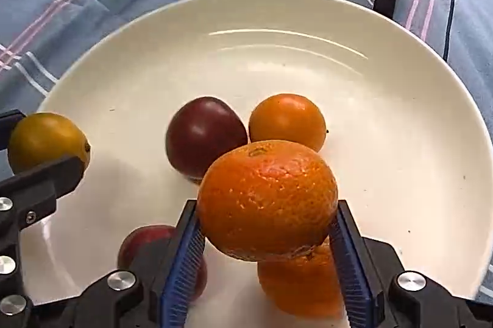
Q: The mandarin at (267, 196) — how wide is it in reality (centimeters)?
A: 4.0 centimeters
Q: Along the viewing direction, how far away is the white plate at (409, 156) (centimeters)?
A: 19.6 centimeters
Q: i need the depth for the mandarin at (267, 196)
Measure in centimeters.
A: 9.7 centimeters
